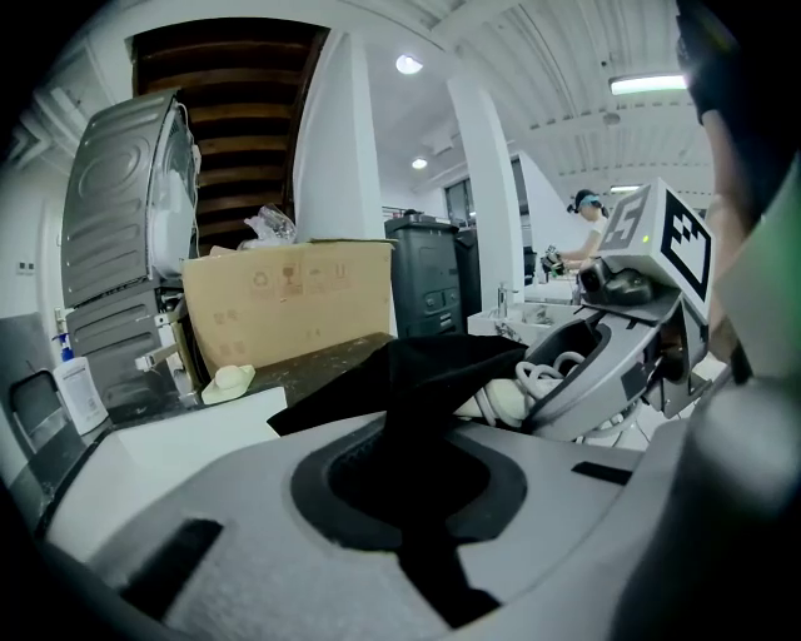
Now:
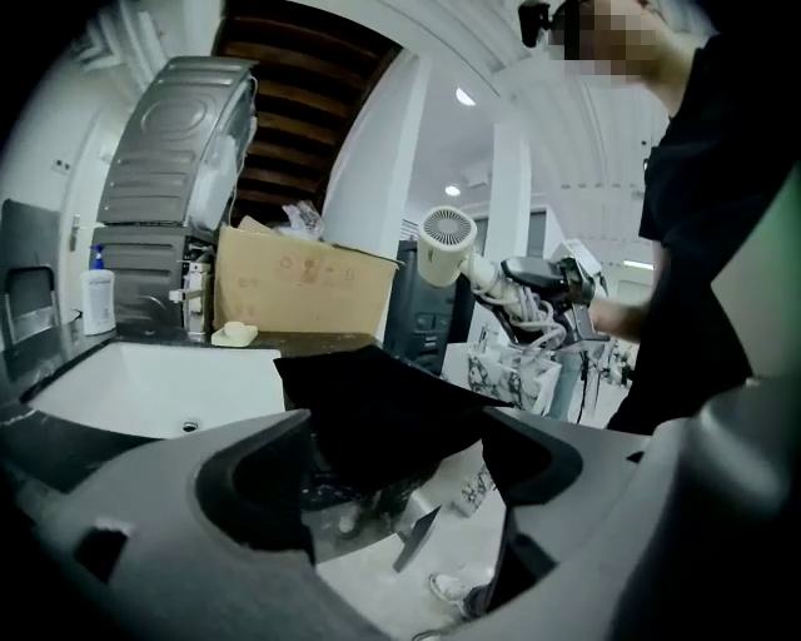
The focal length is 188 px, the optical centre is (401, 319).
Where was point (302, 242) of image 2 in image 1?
[272, 249]
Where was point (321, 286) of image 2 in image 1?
[310, 294]
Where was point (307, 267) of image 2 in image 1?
[287, 276]
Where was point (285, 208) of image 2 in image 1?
[248, 221]
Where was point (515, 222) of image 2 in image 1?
[498, 172]
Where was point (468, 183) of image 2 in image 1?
[433, 151]
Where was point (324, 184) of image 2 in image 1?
[289, 192]
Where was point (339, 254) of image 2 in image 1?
[321, 250]
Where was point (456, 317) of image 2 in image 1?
[463, 287]
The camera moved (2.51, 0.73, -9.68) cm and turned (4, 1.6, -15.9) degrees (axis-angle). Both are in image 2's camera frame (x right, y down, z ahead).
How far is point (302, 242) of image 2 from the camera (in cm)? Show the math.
In image 1: (272, 249)
Lens distortion: too large to triangulate
Depth by eye ≈ 45.3 cm
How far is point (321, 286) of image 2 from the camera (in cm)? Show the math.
In image 1: (310, 294)
Lens distortion: small
Without the rotation = (310, 294) rotated by (-4, -1.6, 15.9) degrees = (313, 282)
Shift in x = 313 - 321 = -8 px, too small to triangulate
Depth by eye ≈ 51.9 cm
